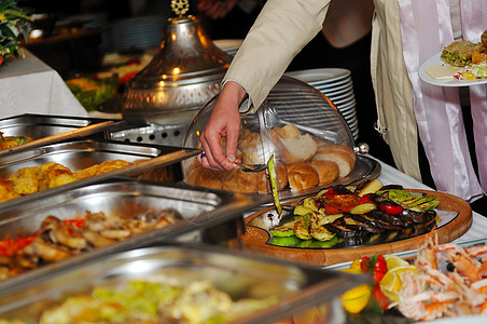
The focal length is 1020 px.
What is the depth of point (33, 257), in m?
1.53
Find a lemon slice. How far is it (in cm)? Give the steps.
Location: (394, 281)
Edges: (385, 294), (407, 264)
Size in pixels = sqrt((407 - 385)^2 + (294 - 264)^2) = 37 px
True size: about 6.1 cm
Depth = focal length * true size / size in pixels = 1020 * 6.1 / 37 = 168.2 cm
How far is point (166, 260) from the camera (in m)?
1.48
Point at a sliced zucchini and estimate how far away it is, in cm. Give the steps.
Location: (283, 230)
Edges: (272, 233), (293, 227)
Size in pixels = sqrt((293 - 272)^2 + (233 - 227)^2) = 22 px
True size: about 4.5 cm
Depth = focal length * true size / size in pixels = 1020 * 4.5 / 22 = 208.6 cm
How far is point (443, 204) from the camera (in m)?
2.11
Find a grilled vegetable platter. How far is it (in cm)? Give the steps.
Location: (356, 223)
Edges: (244, 235), (470, 210)
Size in pixels = sqrt((470 - 244)^2 + (235 - 210)^2) = 227 px
True size: about 44.8 cm
Depth = focal length * true size / size in pixels = 1020 * 44.8 / 227 = 201.3 cm
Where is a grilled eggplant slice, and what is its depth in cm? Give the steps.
Location: (374, 221)
Edges: (350, 214), (400, 229)
Size in pixels = sqrt((400 - 350)^2 + (229 - 214)^2) = 52 px
True size: about 10.1 cm
Depth = focal length * true size / size in pixels = 1020 * 10.1 / 52 = 198.1 cm
